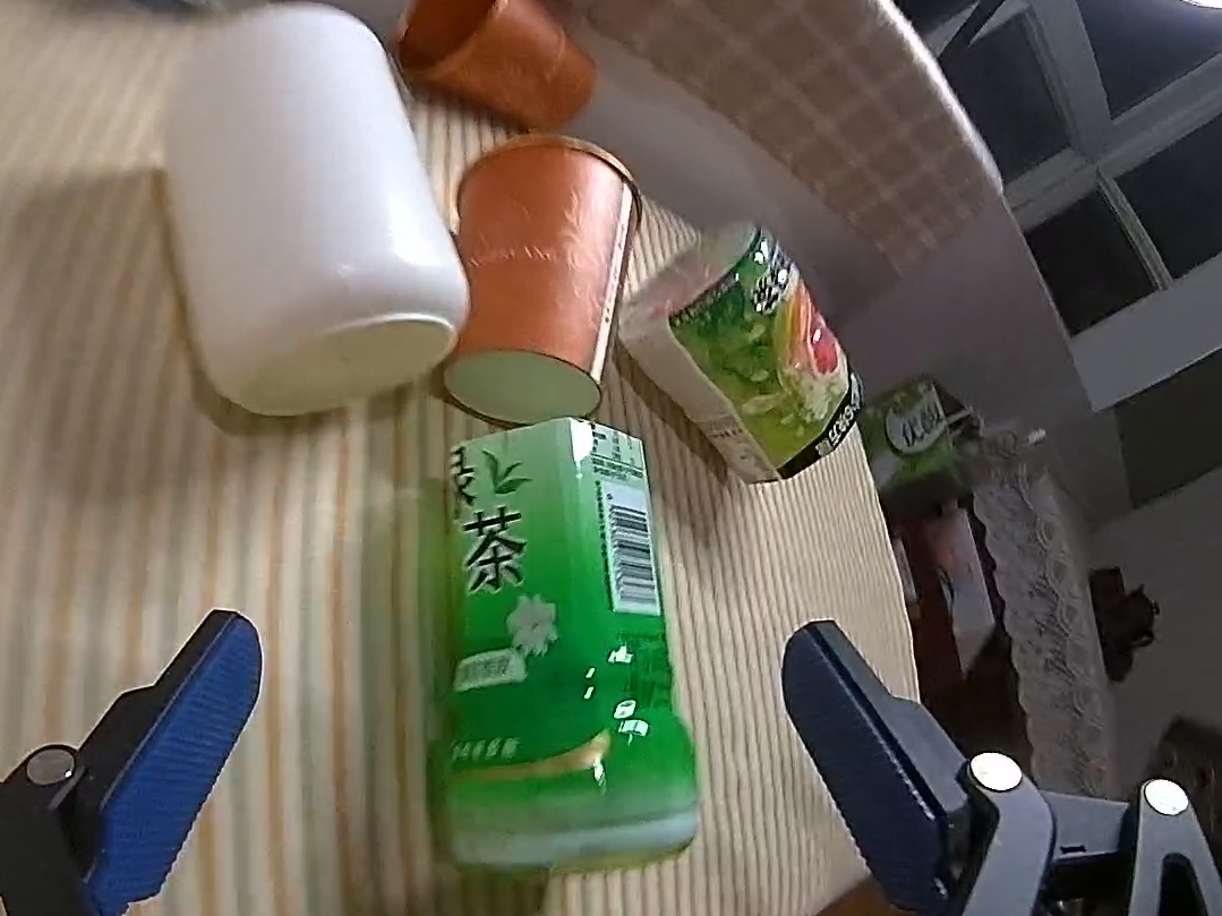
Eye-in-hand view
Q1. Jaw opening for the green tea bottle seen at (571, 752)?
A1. 5.4 cm.

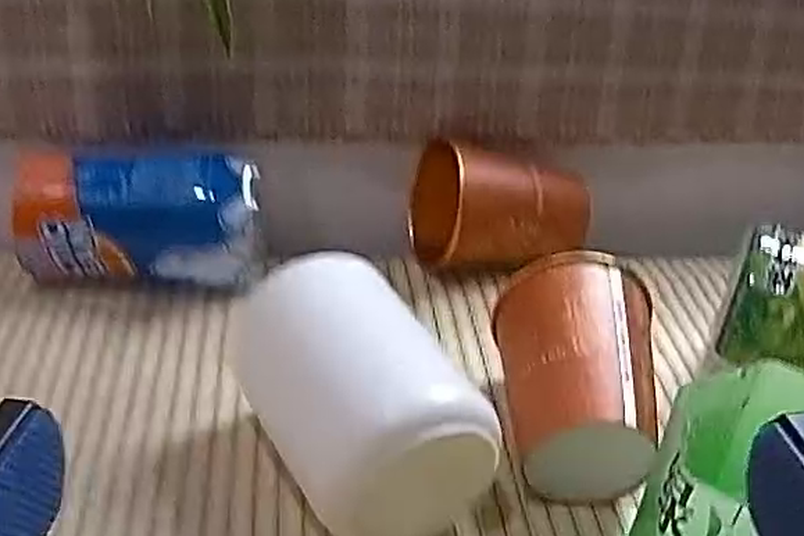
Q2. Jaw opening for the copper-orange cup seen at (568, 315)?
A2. 5.8 cm.

